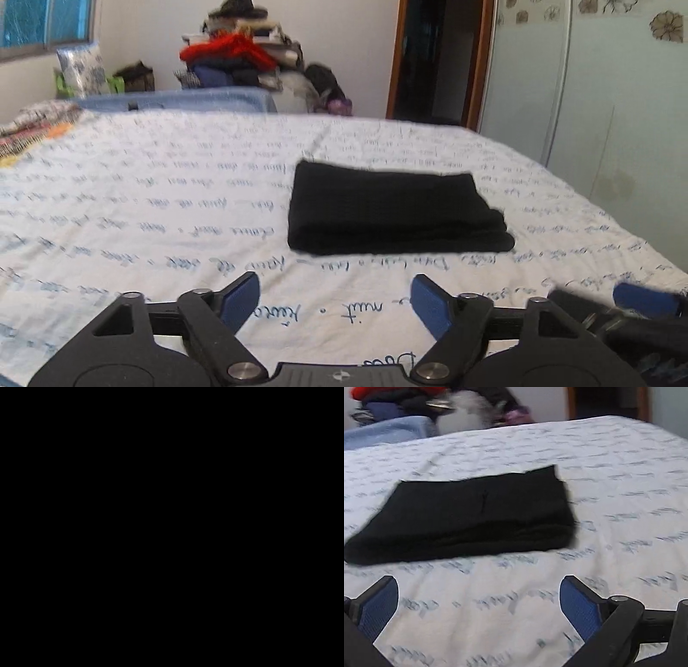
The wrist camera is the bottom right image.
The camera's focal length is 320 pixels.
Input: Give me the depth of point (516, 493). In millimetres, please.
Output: 433
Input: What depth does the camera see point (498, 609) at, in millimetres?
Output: 259
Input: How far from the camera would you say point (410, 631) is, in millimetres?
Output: 238
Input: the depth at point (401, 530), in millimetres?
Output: 371
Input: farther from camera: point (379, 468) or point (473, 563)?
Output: point (379, 468)
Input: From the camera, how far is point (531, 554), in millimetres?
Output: 336
